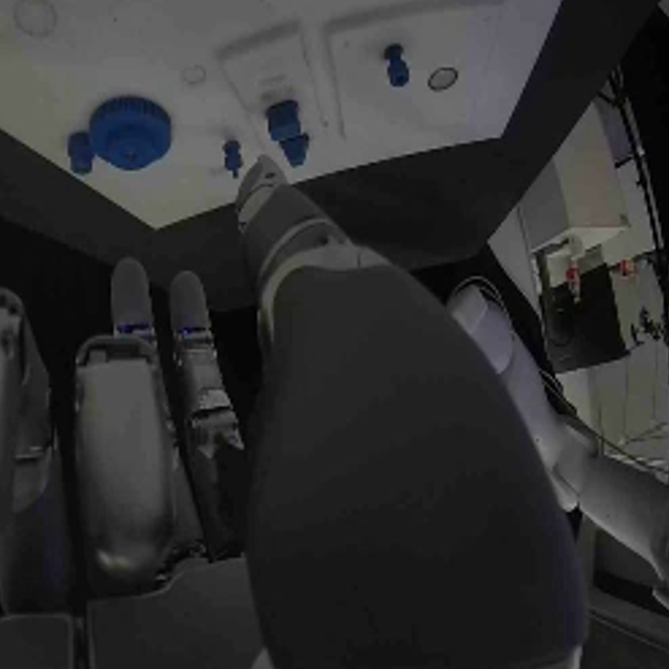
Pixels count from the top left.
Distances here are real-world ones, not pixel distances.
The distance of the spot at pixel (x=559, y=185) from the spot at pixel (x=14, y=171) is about 1635 millimeters.
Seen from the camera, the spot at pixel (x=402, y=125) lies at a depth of 285 millimeters.
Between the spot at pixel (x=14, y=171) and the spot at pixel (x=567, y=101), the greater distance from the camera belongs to the spot at pixel (x=567, y=101).
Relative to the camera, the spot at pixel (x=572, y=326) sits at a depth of 1404 millimeters.
